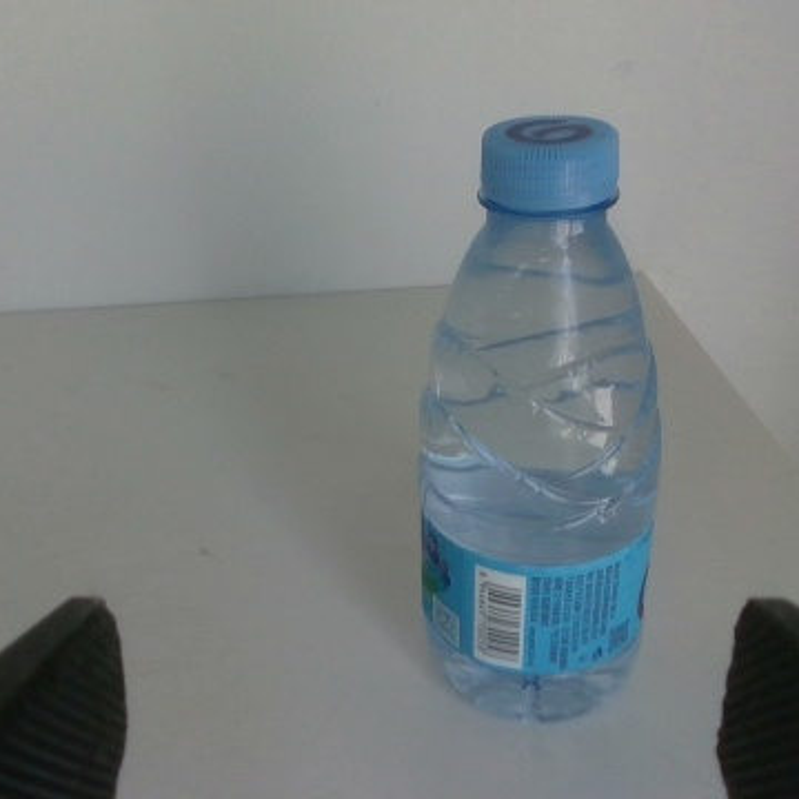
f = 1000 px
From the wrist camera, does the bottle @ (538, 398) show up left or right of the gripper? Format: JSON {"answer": "right"}
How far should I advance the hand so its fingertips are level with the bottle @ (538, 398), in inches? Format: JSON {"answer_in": 5.2}
